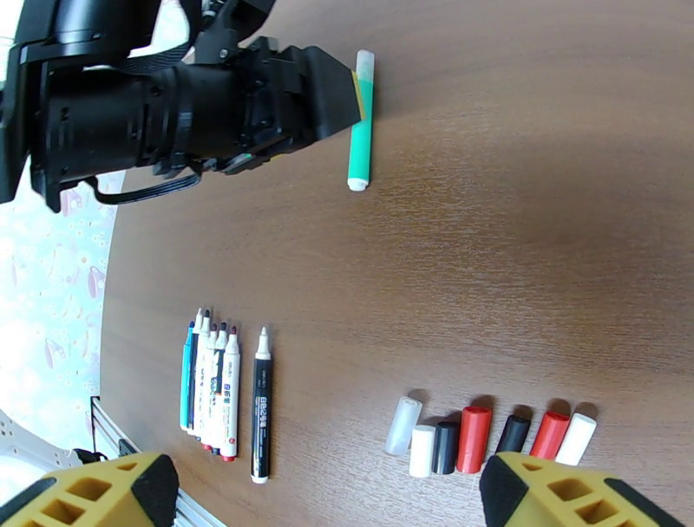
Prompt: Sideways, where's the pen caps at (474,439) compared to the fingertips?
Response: Best guess: 75mm right.

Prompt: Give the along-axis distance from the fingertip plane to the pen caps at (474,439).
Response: Roughly 69mm ahead of the tips.

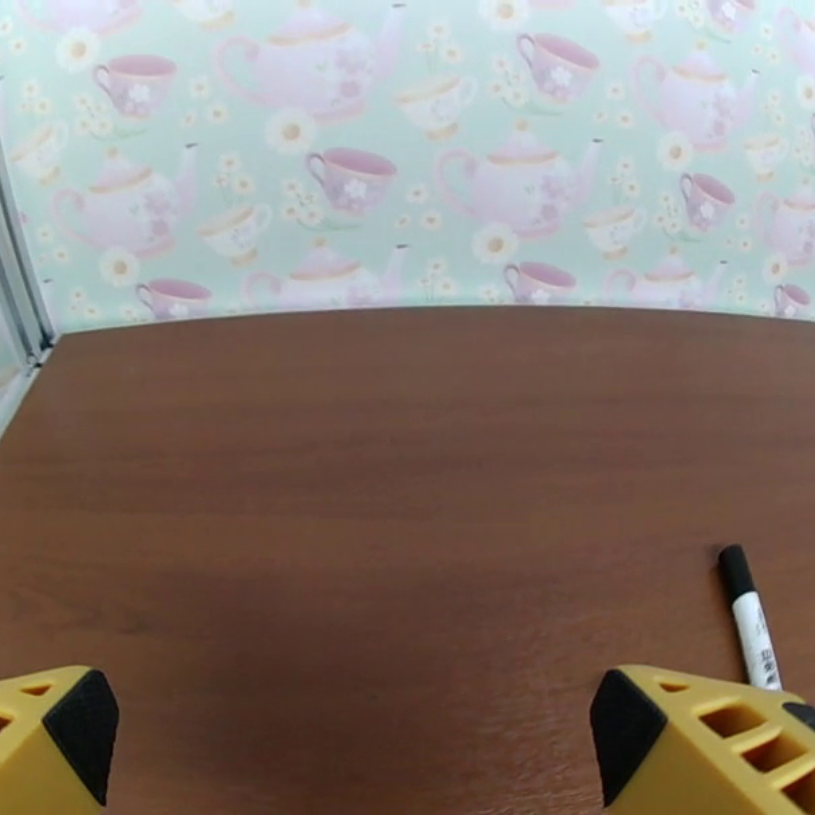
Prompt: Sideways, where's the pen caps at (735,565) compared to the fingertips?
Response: Best guess: 190mm right.

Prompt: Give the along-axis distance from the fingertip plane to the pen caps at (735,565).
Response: Roughly 114mm ahead of the tips.

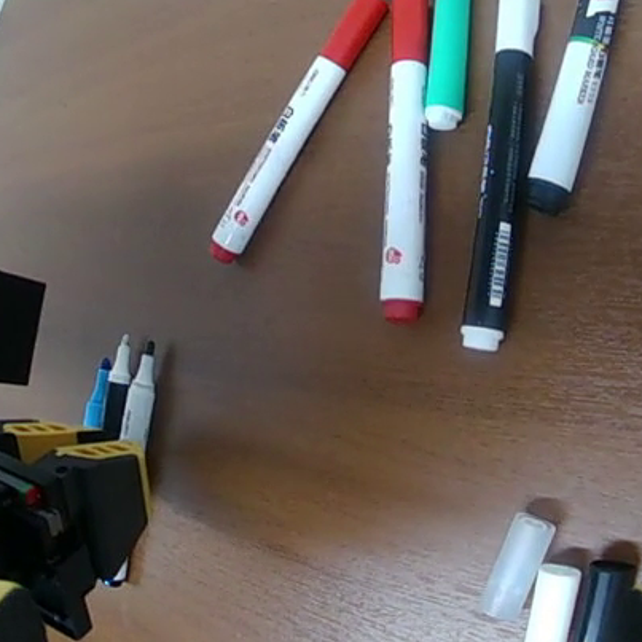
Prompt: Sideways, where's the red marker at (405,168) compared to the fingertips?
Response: Best guess: 22mm right.

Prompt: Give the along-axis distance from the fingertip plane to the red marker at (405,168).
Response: Roughly 194mm ahead of the tips.

